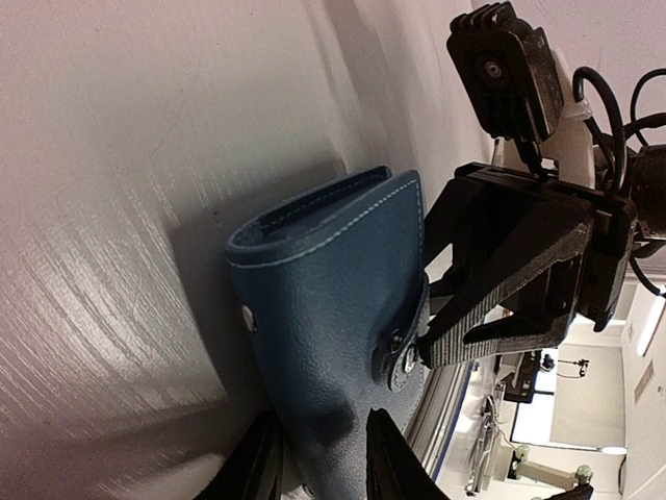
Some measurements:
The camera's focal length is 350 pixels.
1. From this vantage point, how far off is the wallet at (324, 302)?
The camera is 76 mm from the wallet at (324, 302).
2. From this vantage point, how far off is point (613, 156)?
The camera is 115 mm from point (613, 156).
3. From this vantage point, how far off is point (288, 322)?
The camera is 70 mm from point (288, 322).
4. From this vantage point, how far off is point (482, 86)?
The camera is 115 mm from point (482, 86).
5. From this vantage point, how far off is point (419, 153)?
The camera is 198 mm from point (419, 153).
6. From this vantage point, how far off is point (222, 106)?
The camera is 79 mm from point (222, 106).
